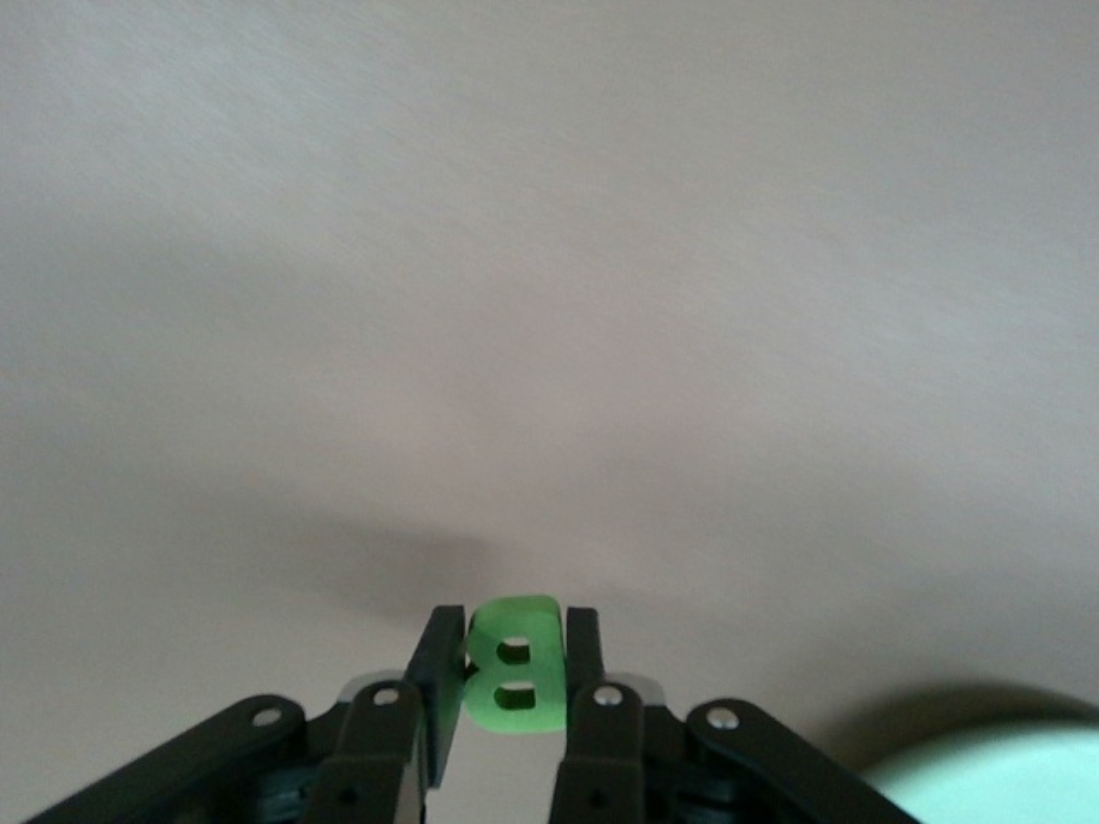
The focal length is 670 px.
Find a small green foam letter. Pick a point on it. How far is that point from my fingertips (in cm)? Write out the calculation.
Where the fingertips would meet: pixel (513, 671), depth: about 16.4 cm
Small green foam letter: pixel (517, 651), depth: about 14.9 cm
Forward = object depth - fingertip depth = 14.9 - 16.4 = -1.5 cm
Right of the fingertips: about 0.2 cm
Down from the fingertips: about -1.0 cm
Distance = sqrt(forward^2 + right^2 + down^2) = sqrt((-1.5)^2 + 0.2^2 + (-1.0)^2) = 1.8 cm
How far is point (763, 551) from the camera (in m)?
0.205
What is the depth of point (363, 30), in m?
0.179
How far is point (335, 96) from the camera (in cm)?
18.1
